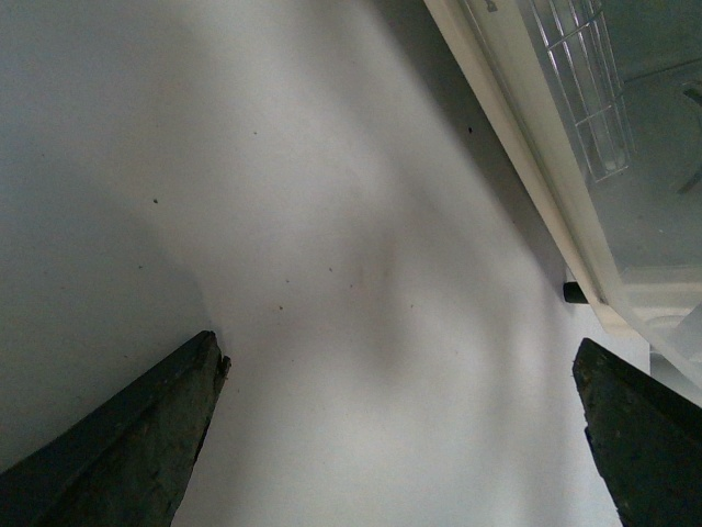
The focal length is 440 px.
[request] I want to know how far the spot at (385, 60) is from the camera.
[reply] 16.5 centimetres.
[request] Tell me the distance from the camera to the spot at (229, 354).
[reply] 10.5 centimetres.
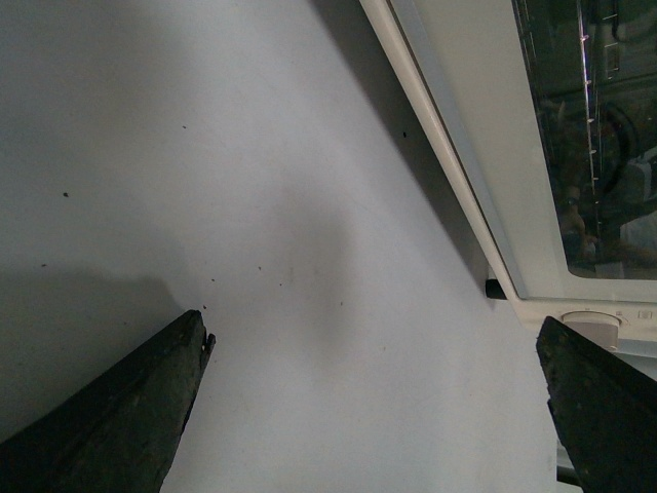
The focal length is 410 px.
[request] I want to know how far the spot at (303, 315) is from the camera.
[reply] 14.1 centimetres.
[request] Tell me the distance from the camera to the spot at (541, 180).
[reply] 18.0 centimetres.
